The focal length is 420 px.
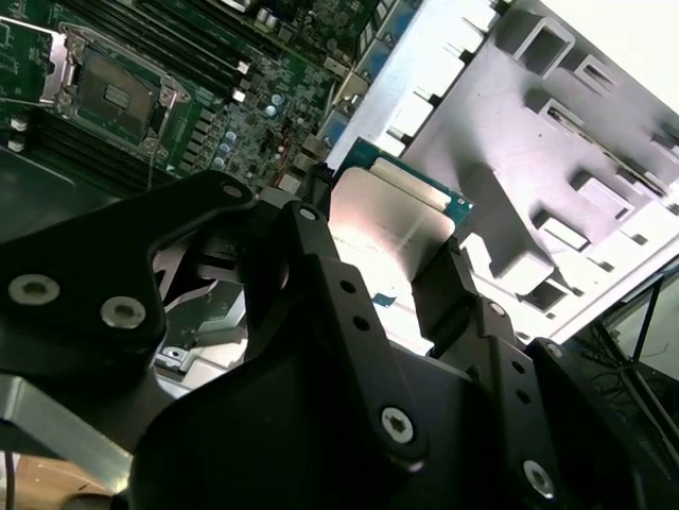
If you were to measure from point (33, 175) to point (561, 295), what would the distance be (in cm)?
47.3

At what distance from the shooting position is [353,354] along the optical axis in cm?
7.3

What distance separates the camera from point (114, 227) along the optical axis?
8.4 centimetres

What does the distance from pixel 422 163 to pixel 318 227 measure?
0.911 feet

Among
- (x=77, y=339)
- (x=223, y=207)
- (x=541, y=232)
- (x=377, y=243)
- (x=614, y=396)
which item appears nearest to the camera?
(x=77, y=339)

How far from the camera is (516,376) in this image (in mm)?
93

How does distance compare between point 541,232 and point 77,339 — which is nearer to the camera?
point 77,339

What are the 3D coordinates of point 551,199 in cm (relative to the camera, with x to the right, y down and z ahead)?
(19.6, -4.8, 38.4)

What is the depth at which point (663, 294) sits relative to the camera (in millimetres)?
1292

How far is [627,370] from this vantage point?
122.2cm

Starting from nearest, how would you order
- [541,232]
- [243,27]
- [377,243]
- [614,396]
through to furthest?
[377,243] → [243,27] → [541,232] → [614,396]

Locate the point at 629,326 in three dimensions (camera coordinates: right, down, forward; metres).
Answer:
(0.946, 0.243, 1.349)

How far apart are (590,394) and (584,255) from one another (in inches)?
14.39

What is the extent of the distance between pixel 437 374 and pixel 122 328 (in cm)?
6.2

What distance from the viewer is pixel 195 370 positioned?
0.927 feet

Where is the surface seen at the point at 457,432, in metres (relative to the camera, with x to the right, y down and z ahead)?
(0.022, 0.034, 0.078)

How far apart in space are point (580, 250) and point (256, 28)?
0.351 meters

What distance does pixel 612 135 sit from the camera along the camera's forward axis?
0.348 metres

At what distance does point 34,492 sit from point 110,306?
4.107 ft

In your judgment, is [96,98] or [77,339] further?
[96,98]

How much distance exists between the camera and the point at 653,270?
0.431 m

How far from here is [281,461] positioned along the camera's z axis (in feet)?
0.202

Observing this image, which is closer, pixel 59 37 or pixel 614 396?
pixel 59 37
